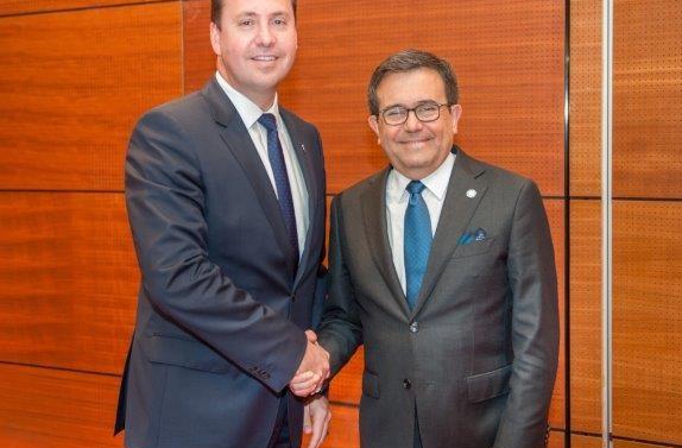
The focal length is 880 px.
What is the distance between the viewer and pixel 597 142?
2757 mm

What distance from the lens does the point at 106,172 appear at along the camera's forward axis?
359cm

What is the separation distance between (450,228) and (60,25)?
7.73 ft

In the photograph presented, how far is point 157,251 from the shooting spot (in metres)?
1.92

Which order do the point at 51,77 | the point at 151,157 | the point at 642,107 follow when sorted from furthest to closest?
the point at 51,77 > the point at 642,107 > the point at 151,157

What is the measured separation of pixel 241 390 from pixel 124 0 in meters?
2.03

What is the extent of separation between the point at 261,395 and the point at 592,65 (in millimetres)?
1488

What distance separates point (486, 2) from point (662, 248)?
0.98 m

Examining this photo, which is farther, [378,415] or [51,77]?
[51,77]

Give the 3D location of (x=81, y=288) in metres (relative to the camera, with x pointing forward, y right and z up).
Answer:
(3.68, -1.08, -0.27)

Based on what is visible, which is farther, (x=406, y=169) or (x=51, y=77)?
(x=51, y=77)

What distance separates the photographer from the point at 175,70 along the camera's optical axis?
11.2ft

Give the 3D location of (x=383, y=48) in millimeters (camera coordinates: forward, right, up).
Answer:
(3062, 148, 616)

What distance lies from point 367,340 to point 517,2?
4.42 ft

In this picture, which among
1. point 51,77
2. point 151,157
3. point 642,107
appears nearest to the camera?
point 151,157

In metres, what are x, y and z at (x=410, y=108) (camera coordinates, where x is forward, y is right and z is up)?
(1.98, 0.16, 0.26)

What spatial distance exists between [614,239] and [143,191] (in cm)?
147

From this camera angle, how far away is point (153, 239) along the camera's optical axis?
193 cm

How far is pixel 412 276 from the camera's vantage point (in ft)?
6.61

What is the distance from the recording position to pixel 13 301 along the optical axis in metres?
3.84

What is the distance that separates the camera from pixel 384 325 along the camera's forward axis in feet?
6.65

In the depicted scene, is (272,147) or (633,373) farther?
(633,373)

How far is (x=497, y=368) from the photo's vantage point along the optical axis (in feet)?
6.47
